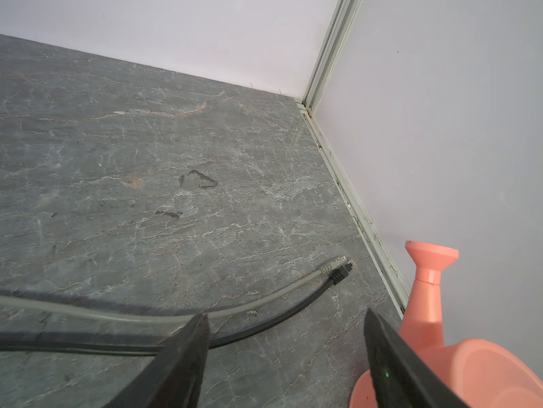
Please tell me the depth of the point at (363, 202) as seen from the camera.
42.5 cm.
Depth to the pink watering can at (430, 310), please.
18.8 cm.
between the point at (318, 157) and the point at (191, 315) which is further from camera
The point at (318, 157).
Say the depth of the point at (338, 174).
43.7 cm.
Where along the depth axis is the point at (511, 19), counting from the camera?
23.6 cm.
